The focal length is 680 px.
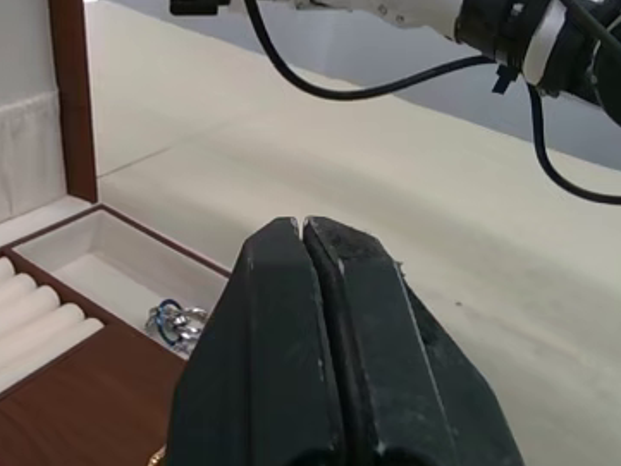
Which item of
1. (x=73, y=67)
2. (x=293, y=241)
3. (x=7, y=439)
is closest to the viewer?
(x=293, y=241)

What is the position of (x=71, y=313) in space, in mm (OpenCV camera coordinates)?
(-101, 34, 281)

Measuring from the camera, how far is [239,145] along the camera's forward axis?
0.57m

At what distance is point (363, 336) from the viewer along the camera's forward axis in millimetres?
68

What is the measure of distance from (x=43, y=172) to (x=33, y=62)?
5.8 centimetres

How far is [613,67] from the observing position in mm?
288

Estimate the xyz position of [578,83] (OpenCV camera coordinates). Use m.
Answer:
(0.123, -0.069, 0.317)

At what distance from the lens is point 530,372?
1.397 feet

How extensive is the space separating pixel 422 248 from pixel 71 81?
0.931 feet

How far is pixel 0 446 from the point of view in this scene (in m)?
0.22

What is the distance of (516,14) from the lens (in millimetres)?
320

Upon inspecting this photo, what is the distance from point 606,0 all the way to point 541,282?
0.26m

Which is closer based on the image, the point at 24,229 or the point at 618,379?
the point at 24,229

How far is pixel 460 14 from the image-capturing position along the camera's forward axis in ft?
1.11

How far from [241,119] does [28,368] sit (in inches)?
15.74

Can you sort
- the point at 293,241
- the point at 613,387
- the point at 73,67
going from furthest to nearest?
the point at 613,387 → the point at 73,67 → the point at 293,241

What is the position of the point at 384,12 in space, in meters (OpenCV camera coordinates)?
(0.041, -0.122, 0.370)

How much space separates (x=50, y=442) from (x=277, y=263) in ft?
0.61

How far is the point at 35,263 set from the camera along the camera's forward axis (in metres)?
0.32

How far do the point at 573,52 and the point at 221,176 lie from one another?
28.5 centimetres

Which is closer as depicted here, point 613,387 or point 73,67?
point 73,67

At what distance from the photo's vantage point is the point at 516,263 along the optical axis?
52.3 centimetres

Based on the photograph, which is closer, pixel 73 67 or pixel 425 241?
pixel 73 67
